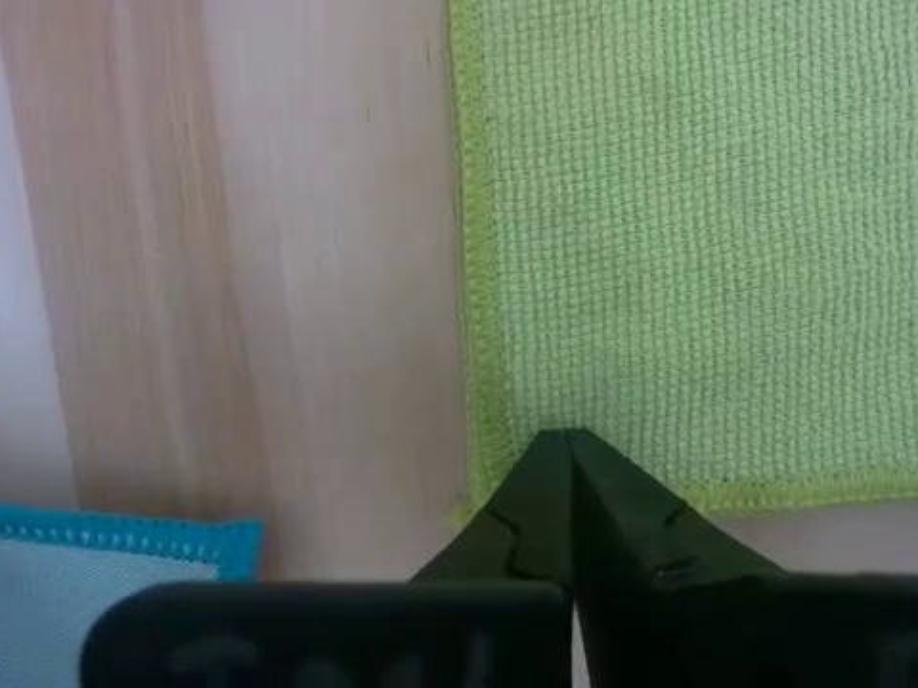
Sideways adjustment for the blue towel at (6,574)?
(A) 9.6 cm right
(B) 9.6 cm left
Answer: B
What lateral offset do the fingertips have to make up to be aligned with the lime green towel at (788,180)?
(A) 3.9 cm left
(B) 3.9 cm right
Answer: B
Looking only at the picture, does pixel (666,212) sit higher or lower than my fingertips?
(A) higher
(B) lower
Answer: A
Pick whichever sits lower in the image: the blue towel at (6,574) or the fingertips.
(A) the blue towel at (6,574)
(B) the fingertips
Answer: A
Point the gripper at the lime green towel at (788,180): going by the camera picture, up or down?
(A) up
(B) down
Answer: A
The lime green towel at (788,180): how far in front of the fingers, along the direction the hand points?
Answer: 1.4 cm
